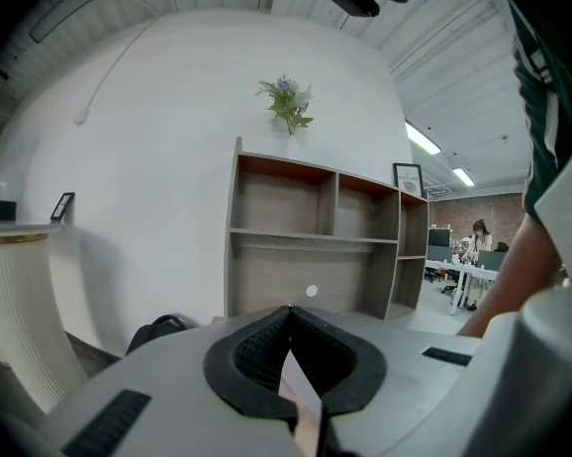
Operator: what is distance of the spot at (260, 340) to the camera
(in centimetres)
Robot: About 7.0 centimetres.
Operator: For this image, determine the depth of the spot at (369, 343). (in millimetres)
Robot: Somewhere near 52 millimetres.
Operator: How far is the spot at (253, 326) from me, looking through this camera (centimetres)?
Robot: Somewhere near 7.3 centimetres.
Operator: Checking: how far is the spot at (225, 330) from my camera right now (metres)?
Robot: About 0.069 metres.
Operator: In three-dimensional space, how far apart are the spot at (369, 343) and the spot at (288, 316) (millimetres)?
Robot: About 56 millimetres.
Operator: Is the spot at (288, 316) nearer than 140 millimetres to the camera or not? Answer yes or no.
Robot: Yes.
